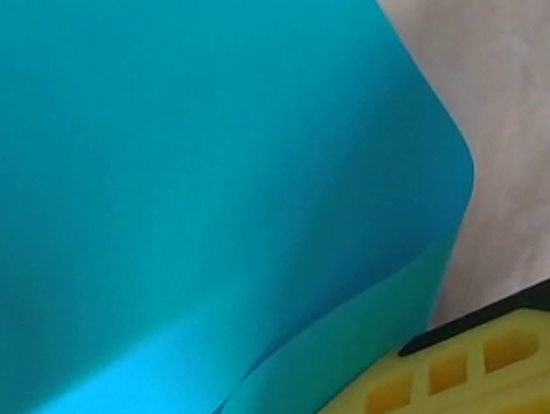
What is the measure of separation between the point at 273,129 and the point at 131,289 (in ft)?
0.11

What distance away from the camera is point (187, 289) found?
115 millimetres

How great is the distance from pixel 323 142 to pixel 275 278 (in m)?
0.02

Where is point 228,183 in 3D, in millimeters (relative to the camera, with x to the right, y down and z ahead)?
(-7, -3, 115)

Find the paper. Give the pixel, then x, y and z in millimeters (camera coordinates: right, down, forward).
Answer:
(51, 151), at (-29, -7, 98)

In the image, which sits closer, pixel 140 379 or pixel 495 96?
pixel 140 379

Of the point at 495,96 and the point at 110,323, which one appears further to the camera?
the point at 495,96

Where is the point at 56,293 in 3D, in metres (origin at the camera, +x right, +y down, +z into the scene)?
(-0.030, 0.012, 0.102)

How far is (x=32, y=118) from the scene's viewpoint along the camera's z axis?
0.10 meters

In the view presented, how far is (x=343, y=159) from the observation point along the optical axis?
0.13 meters

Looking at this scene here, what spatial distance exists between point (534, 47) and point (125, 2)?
0.307ft

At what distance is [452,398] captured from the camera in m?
0.12

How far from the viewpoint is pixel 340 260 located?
0.440 feet

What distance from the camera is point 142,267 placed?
0.11m

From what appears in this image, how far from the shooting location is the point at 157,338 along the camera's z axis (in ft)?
0.37

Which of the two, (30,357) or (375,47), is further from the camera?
(375,47)

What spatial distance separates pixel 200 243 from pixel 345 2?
0.04 metres

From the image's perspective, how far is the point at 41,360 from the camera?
0.10 metres
